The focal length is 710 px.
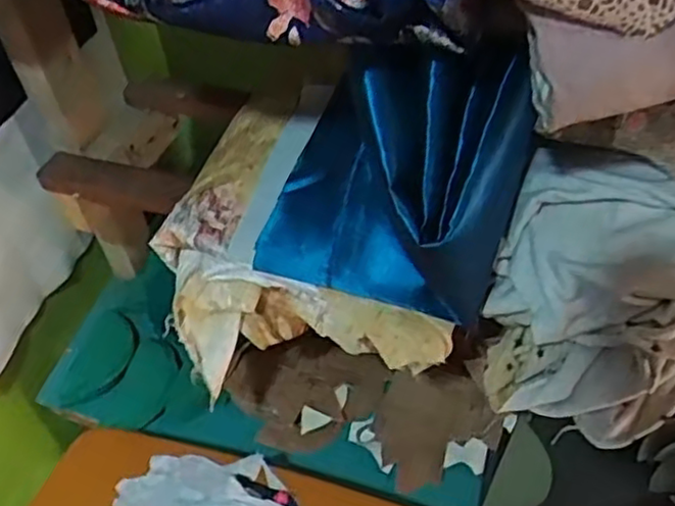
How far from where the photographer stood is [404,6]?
40.3 cm

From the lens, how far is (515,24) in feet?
1.411

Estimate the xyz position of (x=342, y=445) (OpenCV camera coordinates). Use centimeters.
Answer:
(0.5, 20.5, 75.6)

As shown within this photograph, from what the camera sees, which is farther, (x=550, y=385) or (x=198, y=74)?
(x=198, y=74)

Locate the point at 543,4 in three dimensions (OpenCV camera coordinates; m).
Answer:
(0.102, -0.123, 0.350)

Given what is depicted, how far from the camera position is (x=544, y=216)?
50.8 cm

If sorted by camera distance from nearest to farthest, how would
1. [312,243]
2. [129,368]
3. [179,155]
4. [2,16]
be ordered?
[312,243], [2,16], [129,368], [179,155]

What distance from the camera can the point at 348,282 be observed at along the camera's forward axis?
533 mm

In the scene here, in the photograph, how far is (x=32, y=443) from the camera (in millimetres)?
908

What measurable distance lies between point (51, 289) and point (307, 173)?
470mm

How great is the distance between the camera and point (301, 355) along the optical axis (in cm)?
78.1

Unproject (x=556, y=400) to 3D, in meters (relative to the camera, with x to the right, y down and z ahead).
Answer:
(0.163, 0.110, 0.529)

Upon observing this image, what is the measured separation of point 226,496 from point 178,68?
1.487 feet

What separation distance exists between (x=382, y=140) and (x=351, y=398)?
40.3cm

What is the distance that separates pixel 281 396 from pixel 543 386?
12.65 inches

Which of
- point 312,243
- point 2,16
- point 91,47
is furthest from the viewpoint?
point 91,47

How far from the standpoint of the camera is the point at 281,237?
544mm

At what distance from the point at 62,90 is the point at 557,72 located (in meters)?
0.522

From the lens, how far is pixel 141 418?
2.653ft

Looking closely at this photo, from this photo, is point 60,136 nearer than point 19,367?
Yes

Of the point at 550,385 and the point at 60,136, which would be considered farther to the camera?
the point at 60,136

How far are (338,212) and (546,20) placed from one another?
22.5 cm

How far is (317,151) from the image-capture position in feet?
1.873
